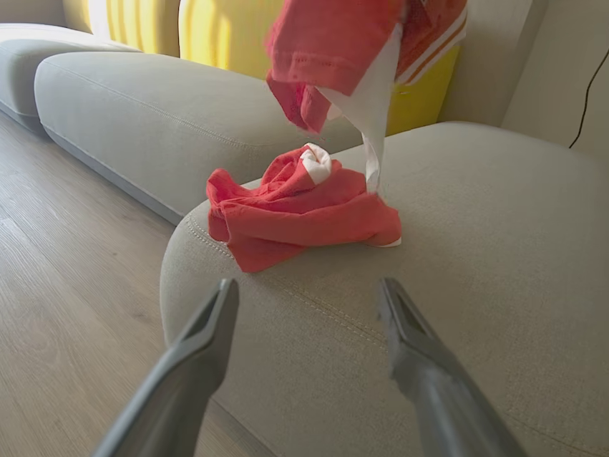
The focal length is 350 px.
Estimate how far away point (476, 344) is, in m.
0.301
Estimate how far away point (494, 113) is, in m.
1.163
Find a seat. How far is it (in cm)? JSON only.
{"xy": [505, 236], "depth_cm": 41.9}
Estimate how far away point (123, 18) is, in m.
1.737
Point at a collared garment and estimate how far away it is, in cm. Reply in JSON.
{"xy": [297, 212], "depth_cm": 33.7}
